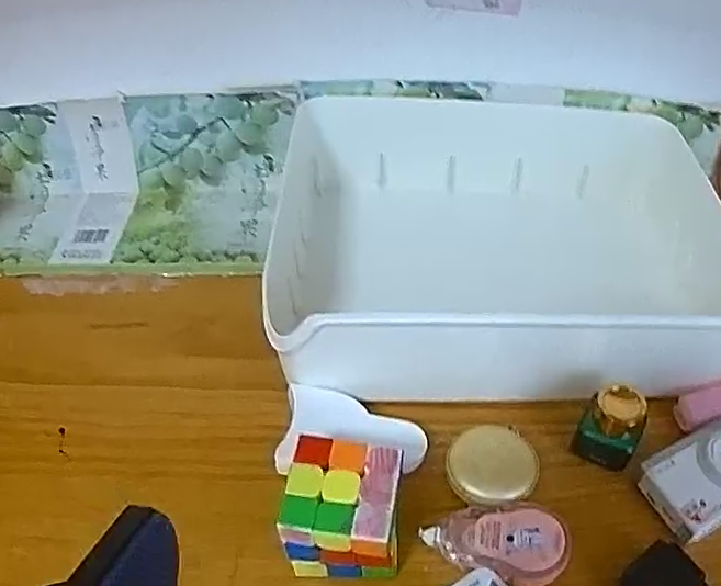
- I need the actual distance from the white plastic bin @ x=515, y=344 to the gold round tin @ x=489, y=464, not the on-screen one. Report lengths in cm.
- 7.1 cm
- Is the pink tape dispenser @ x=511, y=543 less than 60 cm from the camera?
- yep
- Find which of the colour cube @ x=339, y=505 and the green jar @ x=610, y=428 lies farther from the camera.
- the green jar
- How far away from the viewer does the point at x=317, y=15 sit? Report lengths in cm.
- 47.9 cm
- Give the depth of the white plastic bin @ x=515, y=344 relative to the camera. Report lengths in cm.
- 36.9 cm
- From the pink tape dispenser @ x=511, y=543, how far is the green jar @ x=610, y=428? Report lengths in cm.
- 9.1 cm
